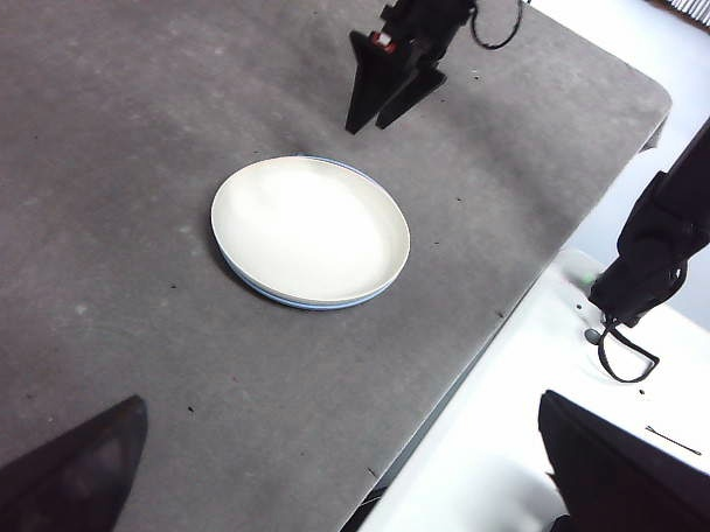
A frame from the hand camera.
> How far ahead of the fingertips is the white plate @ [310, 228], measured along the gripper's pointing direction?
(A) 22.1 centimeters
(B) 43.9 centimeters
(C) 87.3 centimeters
B
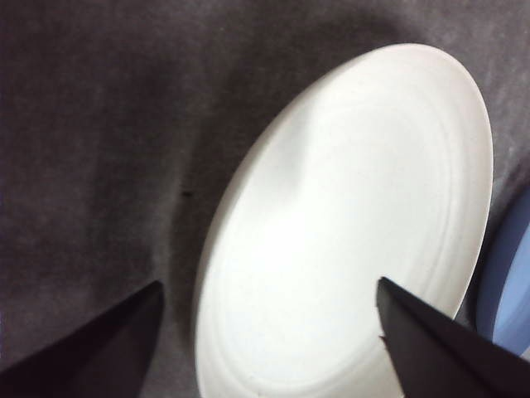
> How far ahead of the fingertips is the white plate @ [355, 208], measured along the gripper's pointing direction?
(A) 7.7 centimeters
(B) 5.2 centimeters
A
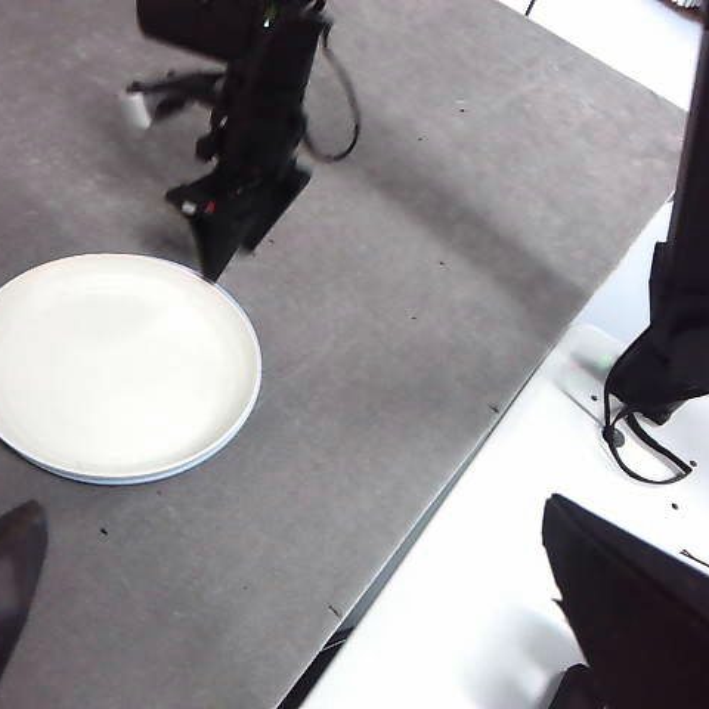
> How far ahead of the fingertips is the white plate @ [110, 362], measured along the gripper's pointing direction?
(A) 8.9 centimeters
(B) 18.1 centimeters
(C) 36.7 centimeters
C
